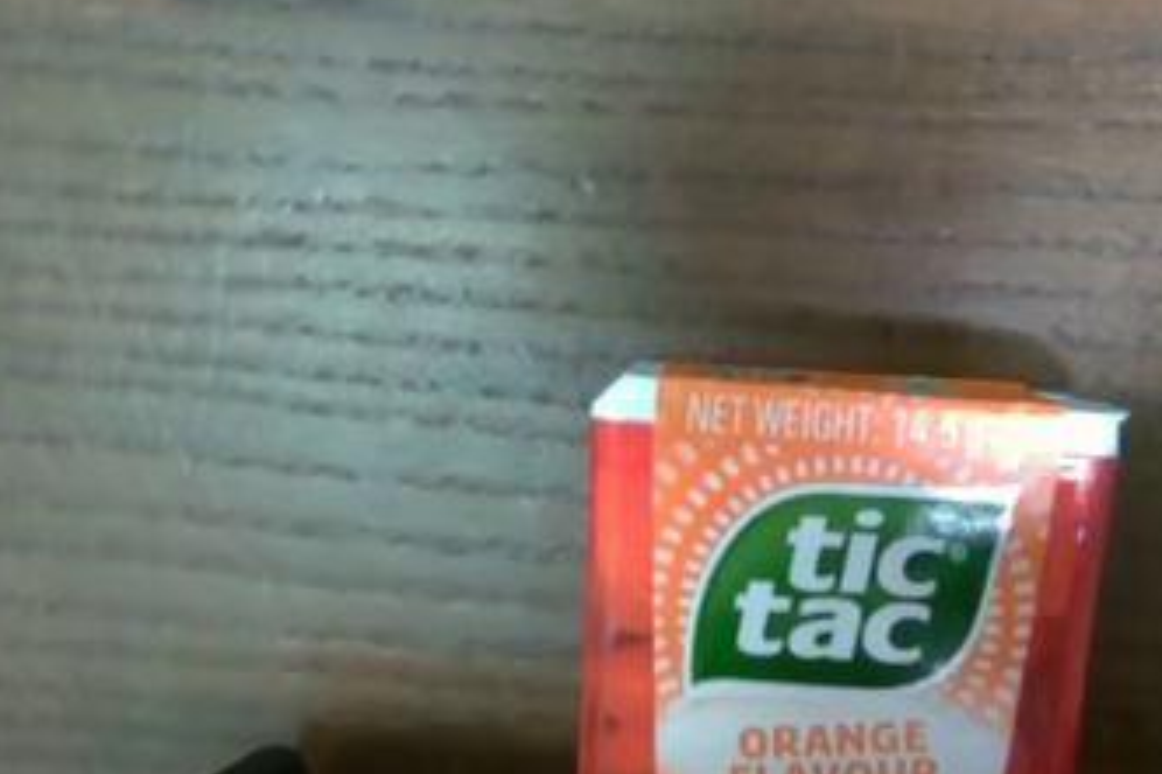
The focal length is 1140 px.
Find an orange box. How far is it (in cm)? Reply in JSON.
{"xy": [852, 523], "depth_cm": 7.8}
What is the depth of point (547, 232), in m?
0.09
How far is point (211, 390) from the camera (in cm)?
9.3
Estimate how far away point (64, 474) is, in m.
0.09
